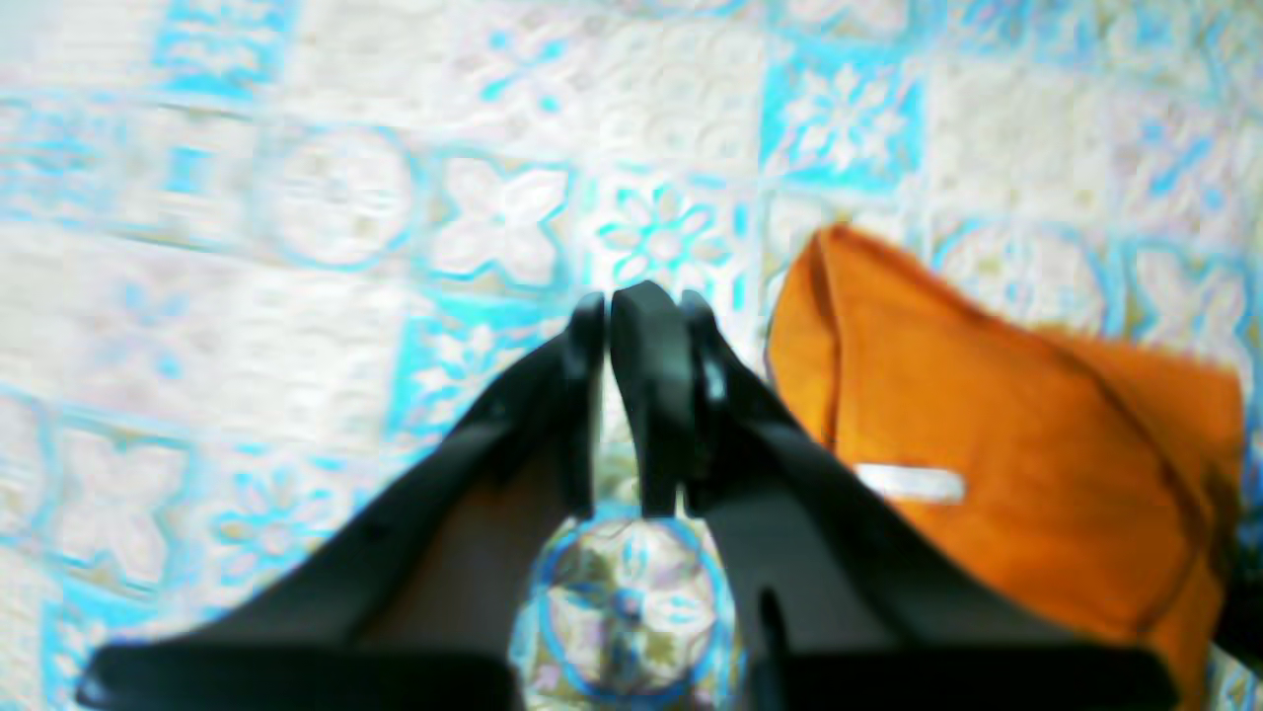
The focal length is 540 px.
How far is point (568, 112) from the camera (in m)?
0.278
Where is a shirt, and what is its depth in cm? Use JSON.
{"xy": [987, 416], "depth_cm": 24.8}
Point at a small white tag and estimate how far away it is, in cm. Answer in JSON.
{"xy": [910, 482], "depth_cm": 24.4}
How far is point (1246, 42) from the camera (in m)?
0.267
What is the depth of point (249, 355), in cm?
26.5
